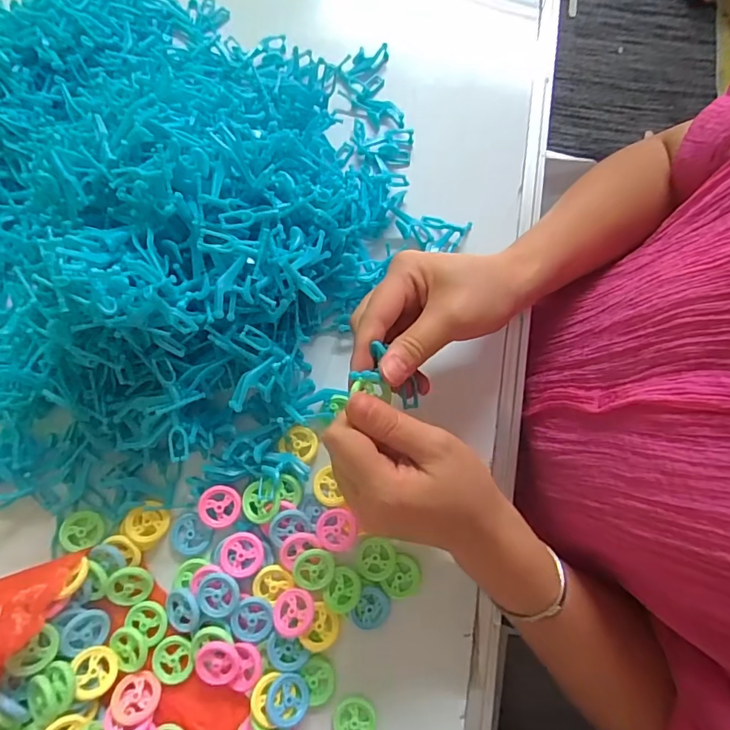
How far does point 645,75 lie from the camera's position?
3.343ft

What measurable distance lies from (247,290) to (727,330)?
0.28 metres

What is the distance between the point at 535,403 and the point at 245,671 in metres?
0.28

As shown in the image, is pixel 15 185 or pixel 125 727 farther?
pixel 15 185

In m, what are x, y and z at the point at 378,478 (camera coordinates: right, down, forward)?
(0.008, 0.061, 0.259)

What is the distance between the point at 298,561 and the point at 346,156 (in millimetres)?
335

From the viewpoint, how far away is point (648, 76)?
40.13 inches

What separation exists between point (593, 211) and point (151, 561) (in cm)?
42.0

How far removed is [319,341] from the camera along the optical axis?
0.39 m

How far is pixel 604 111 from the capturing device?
3.277 ft

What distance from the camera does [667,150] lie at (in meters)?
0.38

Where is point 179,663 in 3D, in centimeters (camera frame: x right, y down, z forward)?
(-12.8, 20.6, 34.1)

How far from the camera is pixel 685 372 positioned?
0.26 metres

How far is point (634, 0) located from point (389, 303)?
1.25m

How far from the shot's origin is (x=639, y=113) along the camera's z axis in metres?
0.99

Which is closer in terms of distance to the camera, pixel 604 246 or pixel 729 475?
pixel 729 475

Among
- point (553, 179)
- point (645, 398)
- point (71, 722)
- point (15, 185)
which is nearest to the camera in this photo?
point (645, 398)

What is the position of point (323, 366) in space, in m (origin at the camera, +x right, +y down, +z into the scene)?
(-0.034, 0.000, 0.389)

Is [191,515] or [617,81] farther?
[617,81]

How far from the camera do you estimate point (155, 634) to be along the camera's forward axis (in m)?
0.34

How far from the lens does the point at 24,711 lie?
12.21 inches

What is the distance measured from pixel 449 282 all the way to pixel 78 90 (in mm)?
375

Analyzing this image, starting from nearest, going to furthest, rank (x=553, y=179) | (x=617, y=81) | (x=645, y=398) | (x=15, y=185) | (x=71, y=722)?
(x=645, y=398)
(x=71, y=722)
(x=15, y=185)
(x=553, y=179)
(x=617, y=81)
